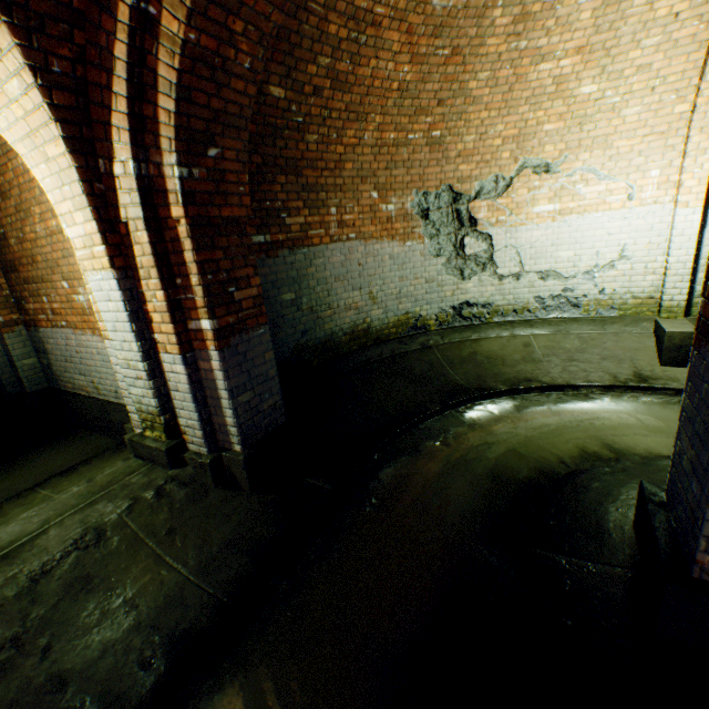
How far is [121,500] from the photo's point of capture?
305cm

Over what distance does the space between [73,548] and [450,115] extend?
6300 mm

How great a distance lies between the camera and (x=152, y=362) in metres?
3.28

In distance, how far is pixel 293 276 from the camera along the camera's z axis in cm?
466

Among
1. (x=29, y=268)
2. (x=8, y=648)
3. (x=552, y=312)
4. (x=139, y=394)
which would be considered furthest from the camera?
(x=552, y=312)

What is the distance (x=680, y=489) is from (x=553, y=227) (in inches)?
189

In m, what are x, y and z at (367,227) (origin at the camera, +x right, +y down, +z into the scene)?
(0.19, -1.90, 5.31)

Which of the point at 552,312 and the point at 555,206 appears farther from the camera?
the point at 552,312

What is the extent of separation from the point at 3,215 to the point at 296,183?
413cm

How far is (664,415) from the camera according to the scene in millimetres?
4176

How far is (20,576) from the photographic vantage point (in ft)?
7.83

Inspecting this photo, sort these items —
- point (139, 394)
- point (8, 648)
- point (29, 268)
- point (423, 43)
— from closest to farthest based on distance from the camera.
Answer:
1. point (8, 648)
2. point (139, 394)
3. point (423, 43)
4. point (29, 268)

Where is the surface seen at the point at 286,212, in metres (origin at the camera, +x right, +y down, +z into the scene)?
(-0.85, -1.77, 4.41)

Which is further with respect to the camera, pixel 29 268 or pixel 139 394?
pixel 29 268

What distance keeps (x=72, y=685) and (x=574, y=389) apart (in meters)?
5.71

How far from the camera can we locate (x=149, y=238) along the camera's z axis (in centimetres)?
279

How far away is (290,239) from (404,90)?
7.86ft

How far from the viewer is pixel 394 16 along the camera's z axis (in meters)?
3.72

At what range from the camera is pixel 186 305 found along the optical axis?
3072mm

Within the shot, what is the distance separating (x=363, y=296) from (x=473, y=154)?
2.68m

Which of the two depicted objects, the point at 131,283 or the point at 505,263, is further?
the point at 505,263

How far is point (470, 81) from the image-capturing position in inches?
183

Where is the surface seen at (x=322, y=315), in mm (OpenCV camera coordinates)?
(-458, -571, 5145)
